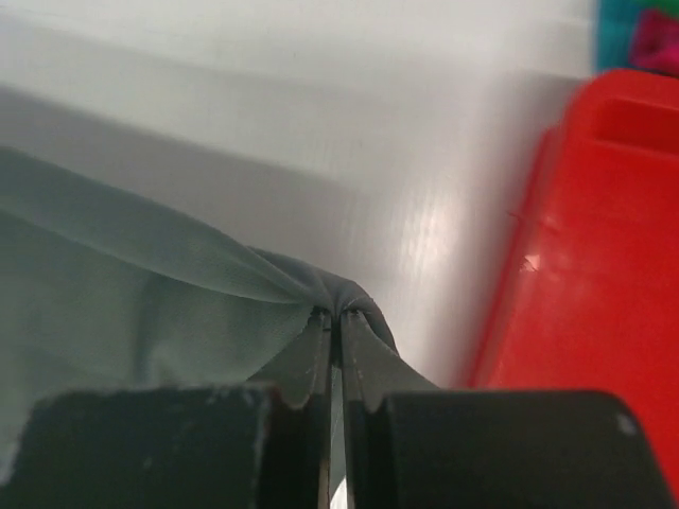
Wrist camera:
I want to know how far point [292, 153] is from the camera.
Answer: 0.283 metres
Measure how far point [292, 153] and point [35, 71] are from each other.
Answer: 0.188 metres
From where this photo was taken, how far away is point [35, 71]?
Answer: 0.287 metres
